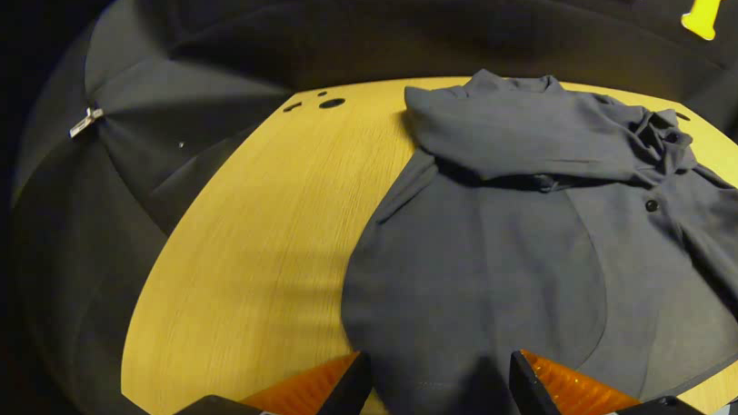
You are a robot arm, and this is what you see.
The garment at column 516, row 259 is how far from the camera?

About 19.4 centimeters

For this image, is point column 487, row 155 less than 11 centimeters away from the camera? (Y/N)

N

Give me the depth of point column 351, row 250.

About 24.4 centimeters

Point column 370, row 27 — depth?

About 50.6 centimeters

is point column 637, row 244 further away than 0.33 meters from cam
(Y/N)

N

